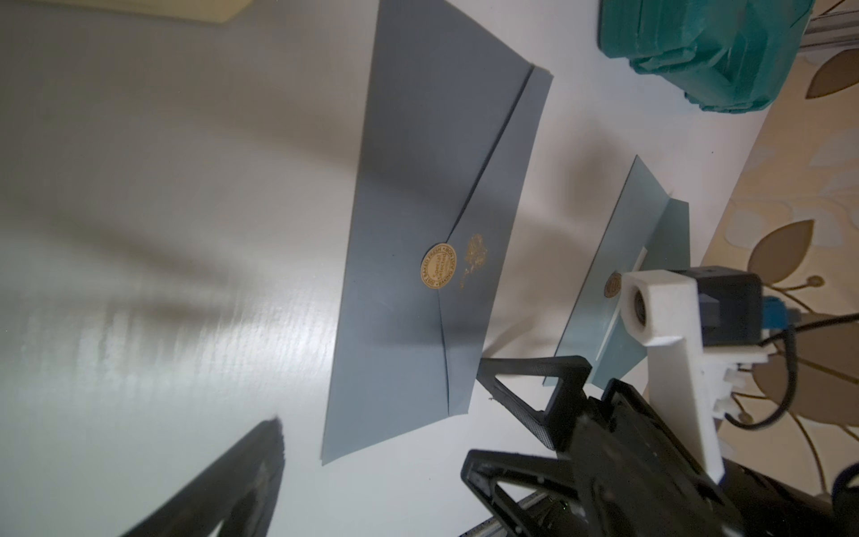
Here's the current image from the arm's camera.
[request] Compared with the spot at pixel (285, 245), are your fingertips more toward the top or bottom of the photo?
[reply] bottom
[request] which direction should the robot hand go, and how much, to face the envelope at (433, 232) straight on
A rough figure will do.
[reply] right by 0 centimeters and up by 3 centimeters
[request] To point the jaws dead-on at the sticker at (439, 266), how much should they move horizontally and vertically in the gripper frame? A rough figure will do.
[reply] right by 1 centimeter and up by 1 centimeter
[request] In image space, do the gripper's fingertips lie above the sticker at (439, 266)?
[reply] no
